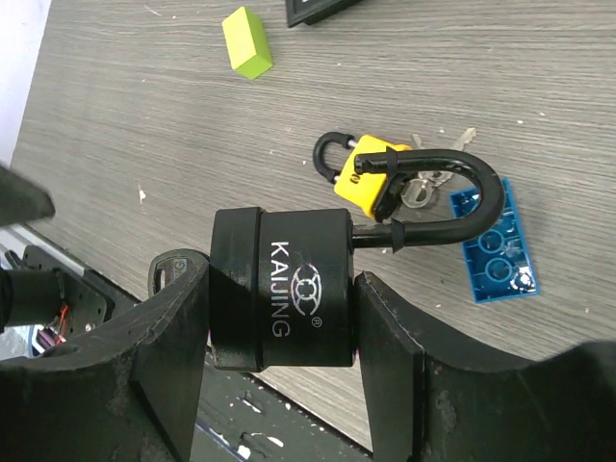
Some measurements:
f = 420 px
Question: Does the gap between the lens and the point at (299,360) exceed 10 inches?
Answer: No

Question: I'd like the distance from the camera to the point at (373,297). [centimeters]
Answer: 11.8 centimeters

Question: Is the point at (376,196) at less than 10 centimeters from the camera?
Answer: No

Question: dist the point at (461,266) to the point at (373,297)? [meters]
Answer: 0.158 meters

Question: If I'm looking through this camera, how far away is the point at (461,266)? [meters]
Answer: 0.256 meters

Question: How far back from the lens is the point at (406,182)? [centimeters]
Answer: 26.3 centimeters

